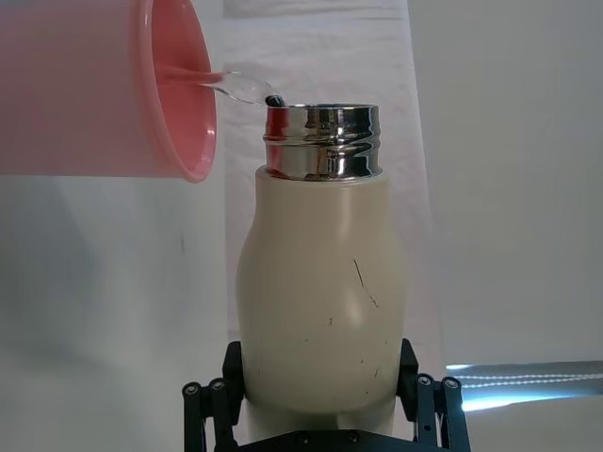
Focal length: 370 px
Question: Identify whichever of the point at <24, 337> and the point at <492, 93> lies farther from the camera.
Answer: point at <492, 93>

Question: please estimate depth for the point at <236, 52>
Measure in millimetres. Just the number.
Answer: 627

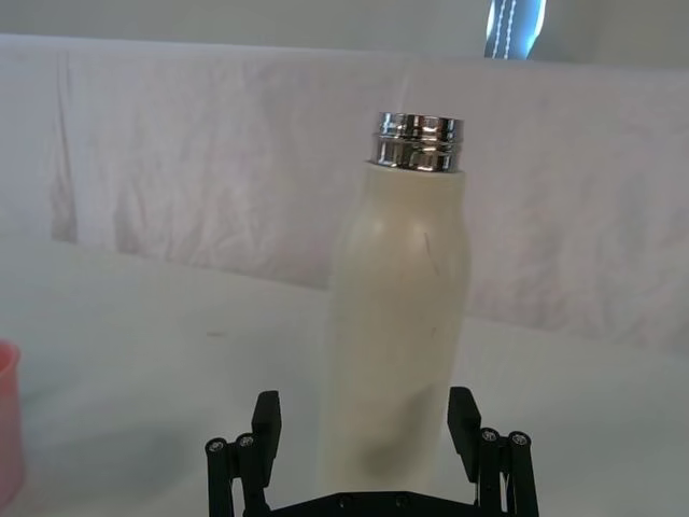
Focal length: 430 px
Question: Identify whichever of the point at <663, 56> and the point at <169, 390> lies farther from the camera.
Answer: point at <663, 56>

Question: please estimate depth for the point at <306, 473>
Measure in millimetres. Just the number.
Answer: 277

